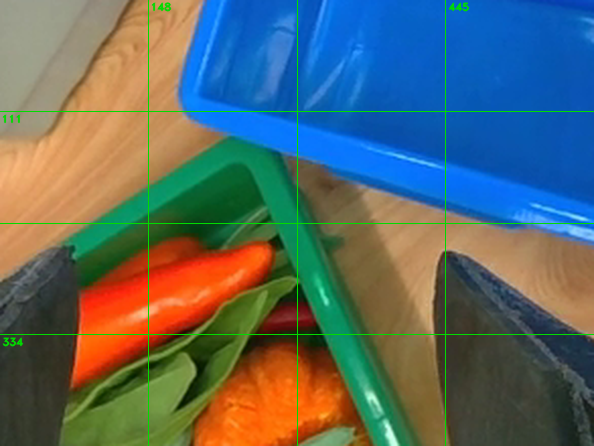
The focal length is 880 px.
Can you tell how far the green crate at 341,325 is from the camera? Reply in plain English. 33 cm or so.
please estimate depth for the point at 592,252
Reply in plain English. It's about 36 cm away.
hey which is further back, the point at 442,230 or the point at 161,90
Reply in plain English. The point at 161,90 sits farther back.
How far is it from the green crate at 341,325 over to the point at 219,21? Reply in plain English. approx 12 cm
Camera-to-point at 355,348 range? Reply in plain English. 33 cm from the camera.
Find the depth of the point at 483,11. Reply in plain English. Its depth is about 37 cm.
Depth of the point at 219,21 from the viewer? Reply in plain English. Roughly 33 cm from the viewpoint.
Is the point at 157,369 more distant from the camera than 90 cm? No
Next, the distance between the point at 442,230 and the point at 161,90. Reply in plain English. Just about 16 cm.
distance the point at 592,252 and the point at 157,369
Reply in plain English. Somewhere around 18 cm.
